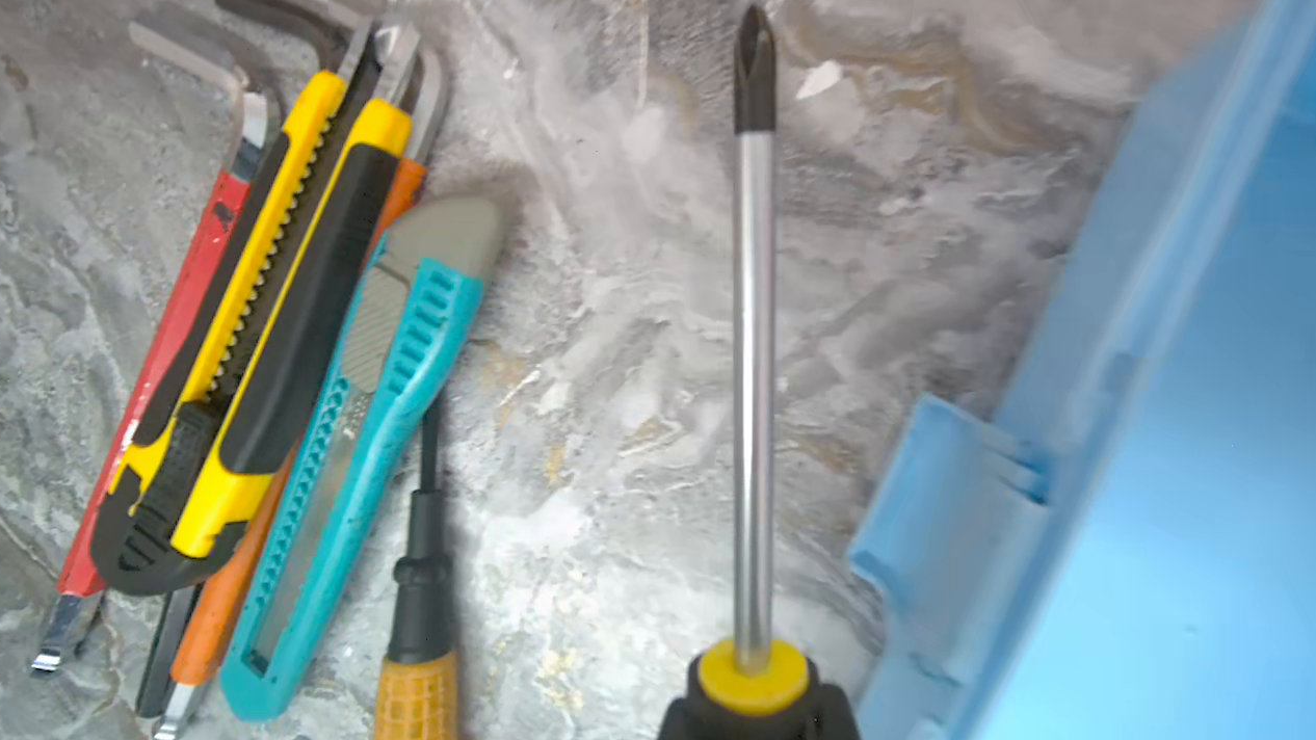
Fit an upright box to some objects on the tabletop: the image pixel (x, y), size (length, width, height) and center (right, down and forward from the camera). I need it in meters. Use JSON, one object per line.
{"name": "teal utility knife", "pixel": [416, 304], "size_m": [0.154, 0.031, 0.020], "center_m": [-0.084, 0.023, 0.209]}

